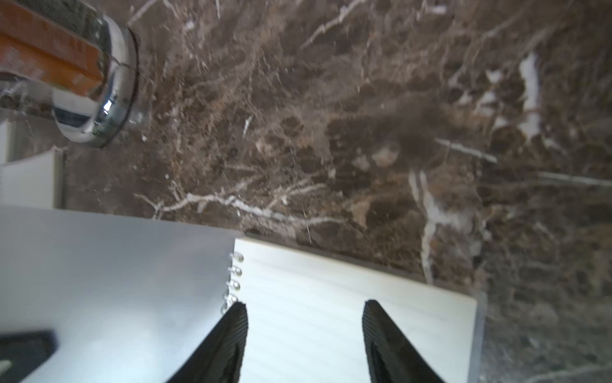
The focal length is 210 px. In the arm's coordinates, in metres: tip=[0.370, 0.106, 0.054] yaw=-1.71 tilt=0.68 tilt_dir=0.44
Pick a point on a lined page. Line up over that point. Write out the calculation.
Lined page: at (304, 293)
Spot straight below the gripper: (333, 283)
Error right in the image ≈ -0.020 m
Error up in the image ≈ -0.009 m
Image right, in the arm's axes = (cos(yaw), sin(yaw)) = (cos(-1.71), sin(-1.71)) = (-0.139, -0.990)
Image up, in the arm's axes = (-sin(yaw), cos(yaw)) = (0.990, -0.139)
Move = error right × image right + error up × image up = -0.020 × (-0.139, -0.990) + (-0.009) × (0.990, -0.139) = (-0.006, 0.021) m
Target = tip + move = (0.370, 0.106) + (-0.006, 0.021) = (0.364, 0.127) m
Distance to move = √((-0.006)² + 0.021²) = 0.022 m
Already lined up (within 0.02 m)? 0.022 ≥ 0.02, so no
